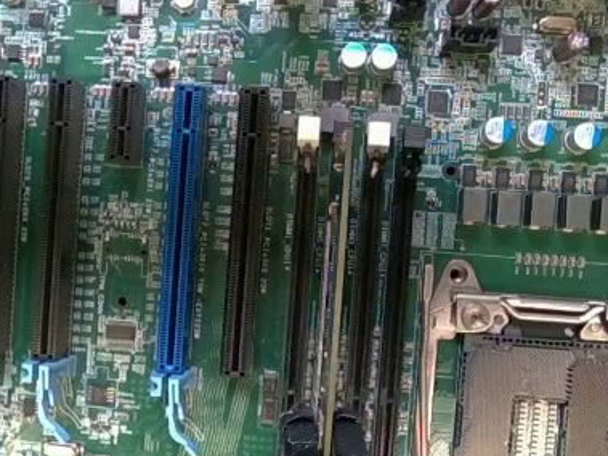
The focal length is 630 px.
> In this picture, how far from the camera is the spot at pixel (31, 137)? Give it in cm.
Approximately 20.5 centimeters.
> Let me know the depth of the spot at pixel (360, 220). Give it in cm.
Around 20.0 centimeters.
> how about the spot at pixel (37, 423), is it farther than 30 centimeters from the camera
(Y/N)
N
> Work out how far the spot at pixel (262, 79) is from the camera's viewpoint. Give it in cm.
About 20.6 centimeters from the camera.
